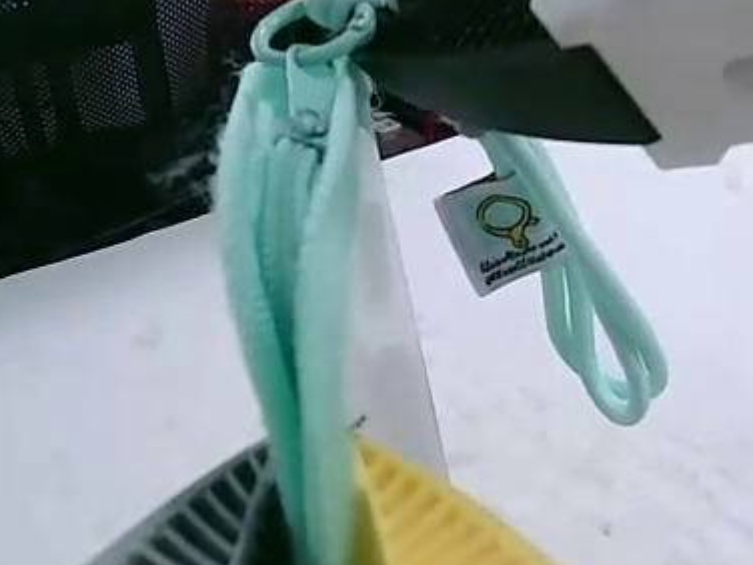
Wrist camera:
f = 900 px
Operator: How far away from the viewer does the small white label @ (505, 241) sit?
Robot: around 20.6 cm
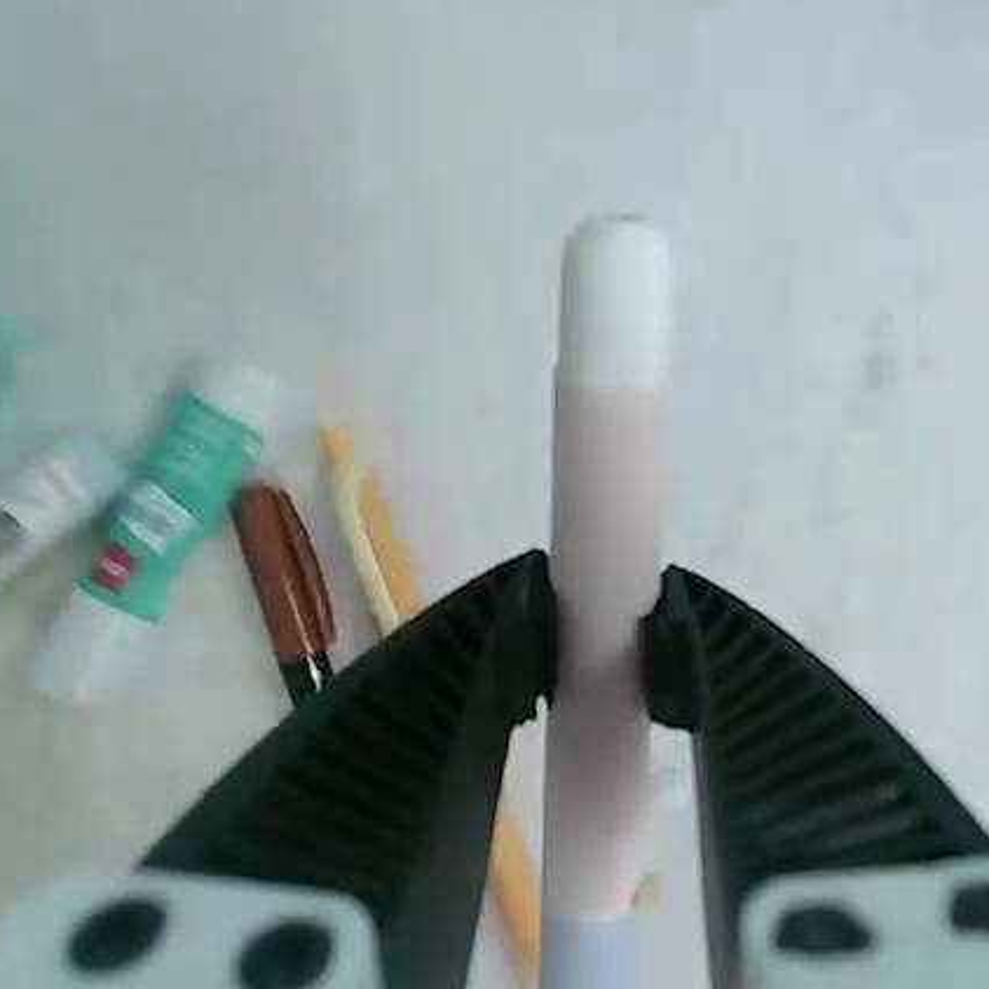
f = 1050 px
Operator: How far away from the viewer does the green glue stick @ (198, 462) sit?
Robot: around 23.6 cm
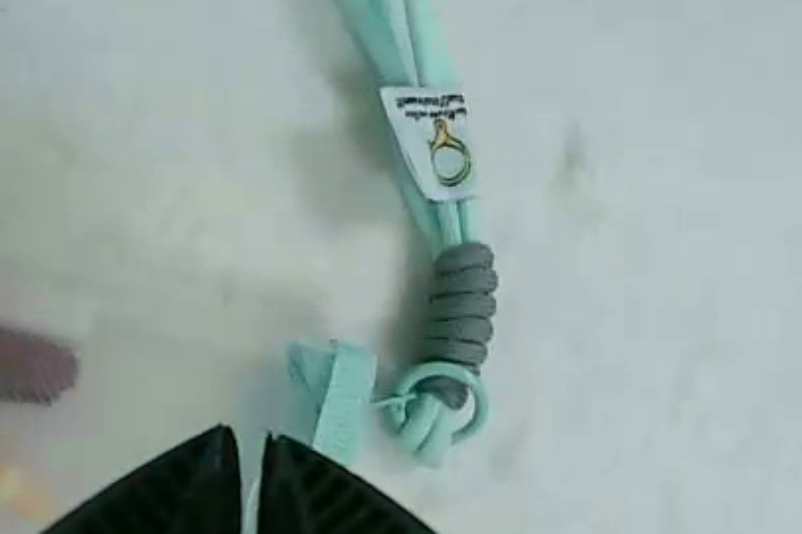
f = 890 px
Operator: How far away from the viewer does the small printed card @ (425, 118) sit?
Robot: around 22.6 cm
